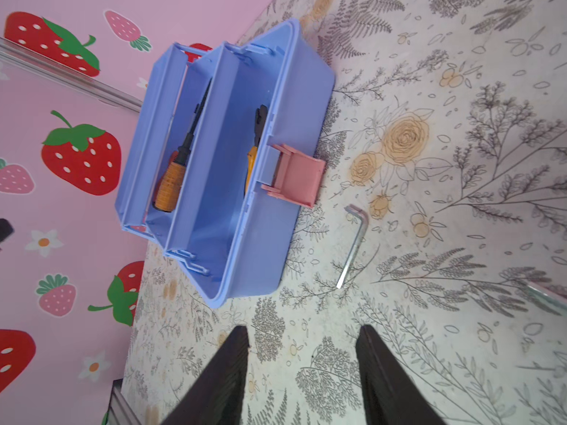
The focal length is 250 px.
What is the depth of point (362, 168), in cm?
22.7
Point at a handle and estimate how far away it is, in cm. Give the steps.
Position in the image: (172, 182)
Edges: (162, 211), (178, 164)
Size in pixels = √((178 − 162)² + (211 − 164)²) = 50 px
Physical size ≈ 6.3 cm
Distance from the camera = focal length × physical size / size in pixels = 250 × 6.3 / 50 = 31.5 cm
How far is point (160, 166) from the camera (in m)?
0.339
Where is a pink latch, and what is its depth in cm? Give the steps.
Position in the image: (300, 170)
Edges: (286, 200), (299, 151)
Size in pixels = √((299 − 286)² + (200 − 151)²) = 51 px
Physical size ≈ 4.8 cm
Distance from the camera = focal length × physical size / size in pixels = 250 × 4.8 / 51 = 23.5 cm
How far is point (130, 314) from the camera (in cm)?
68.7
